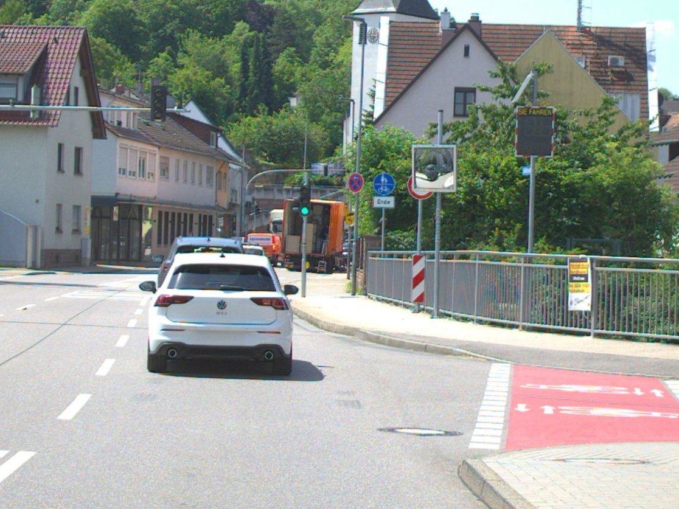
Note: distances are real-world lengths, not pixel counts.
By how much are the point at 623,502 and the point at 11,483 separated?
3.81 m

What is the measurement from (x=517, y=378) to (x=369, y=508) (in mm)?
13587

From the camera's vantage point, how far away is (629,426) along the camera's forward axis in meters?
20.2

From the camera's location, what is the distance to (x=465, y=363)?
92.2 ft

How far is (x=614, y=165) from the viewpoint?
60.5 meters

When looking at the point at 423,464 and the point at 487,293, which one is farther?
the point at 487,293

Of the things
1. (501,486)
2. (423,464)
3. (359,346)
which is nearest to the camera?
(501,486)

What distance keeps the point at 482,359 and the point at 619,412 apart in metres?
7.35

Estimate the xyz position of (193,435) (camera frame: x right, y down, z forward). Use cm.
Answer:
(-121, 150, 1737)

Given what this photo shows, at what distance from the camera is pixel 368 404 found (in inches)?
838

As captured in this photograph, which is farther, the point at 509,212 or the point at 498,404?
the point at 509,212

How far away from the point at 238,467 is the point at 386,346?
16.6 m

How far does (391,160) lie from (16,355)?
121ft

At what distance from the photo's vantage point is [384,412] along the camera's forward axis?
20517 millimetres

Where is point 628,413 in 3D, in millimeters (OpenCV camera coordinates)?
(3014, 1649, 21698)

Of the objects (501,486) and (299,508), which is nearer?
(299,508)

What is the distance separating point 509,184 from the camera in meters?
61.2

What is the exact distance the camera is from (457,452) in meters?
16.8

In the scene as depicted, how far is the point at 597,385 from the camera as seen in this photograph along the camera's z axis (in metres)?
25.4

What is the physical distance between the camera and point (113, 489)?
1316cm

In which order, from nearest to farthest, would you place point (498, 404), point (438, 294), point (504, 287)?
point (498, 404) → point (504, 287) → point (438, 294)

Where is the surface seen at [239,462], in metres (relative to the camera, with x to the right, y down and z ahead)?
(-0.73, 1.52, 15.26)

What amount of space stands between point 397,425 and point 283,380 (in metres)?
5.15
